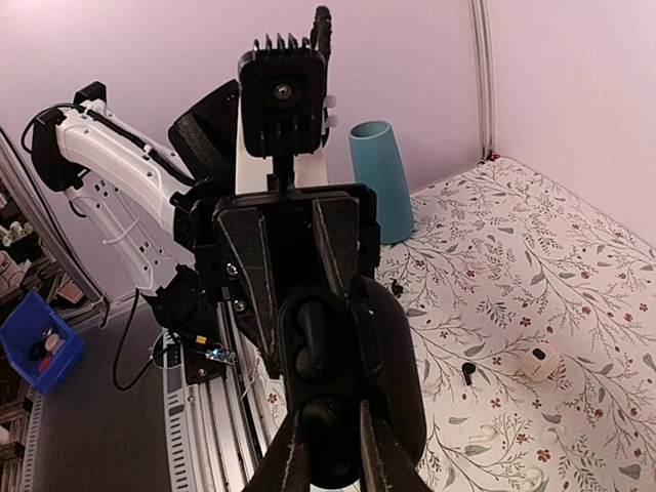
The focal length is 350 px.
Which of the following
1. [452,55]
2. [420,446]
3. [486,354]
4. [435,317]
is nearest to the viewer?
[420,446]

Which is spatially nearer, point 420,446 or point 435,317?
point 420,446

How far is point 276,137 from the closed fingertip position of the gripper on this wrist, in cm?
11.5

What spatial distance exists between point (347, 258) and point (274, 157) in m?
0.065

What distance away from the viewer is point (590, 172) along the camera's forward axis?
1.815 feet

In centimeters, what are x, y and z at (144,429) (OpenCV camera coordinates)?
(-29.1, 29.1, 44.3)

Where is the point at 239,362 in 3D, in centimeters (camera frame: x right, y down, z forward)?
(-14.1, 18.5, 51.4)

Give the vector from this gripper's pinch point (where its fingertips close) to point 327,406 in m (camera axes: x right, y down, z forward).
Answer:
(-0.002, -0.007, -0.002)

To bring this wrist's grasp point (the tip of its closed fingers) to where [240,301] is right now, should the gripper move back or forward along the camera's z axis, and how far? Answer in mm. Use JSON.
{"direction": "forward", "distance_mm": 89}

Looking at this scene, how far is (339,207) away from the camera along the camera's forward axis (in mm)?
164

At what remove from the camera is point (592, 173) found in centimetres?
54.8

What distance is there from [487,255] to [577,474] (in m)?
0.380

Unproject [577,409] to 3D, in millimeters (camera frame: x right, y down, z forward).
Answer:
(307, 204, 323)

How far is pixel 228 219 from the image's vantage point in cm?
15.4

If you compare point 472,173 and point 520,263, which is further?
point 472,173

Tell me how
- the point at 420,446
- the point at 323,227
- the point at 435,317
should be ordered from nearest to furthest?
1. the point at 420,446
2. the point at 323,227
3. the point at 435,317

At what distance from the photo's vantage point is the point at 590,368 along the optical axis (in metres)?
0.354

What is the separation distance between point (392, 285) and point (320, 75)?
45.6 cm

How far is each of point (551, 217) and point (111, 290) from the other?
952 millimetres

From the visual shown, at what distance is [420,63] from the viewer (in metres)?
0.660

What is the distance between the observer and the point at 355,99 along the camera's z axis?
66.2cm

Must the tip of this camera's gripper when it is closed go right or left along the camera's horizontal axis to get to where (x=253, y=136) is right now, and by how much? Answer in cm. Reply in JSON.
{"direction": "left", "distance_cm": 3.4}

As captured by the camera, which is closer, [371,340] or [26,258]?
[371,340]

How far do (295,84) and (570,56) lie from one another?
0.642 metres

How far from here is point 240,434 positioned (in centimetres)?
41.7

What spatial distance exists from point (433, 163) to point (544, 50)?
1.251ft

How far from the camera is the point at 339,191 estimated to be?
18.2 cm
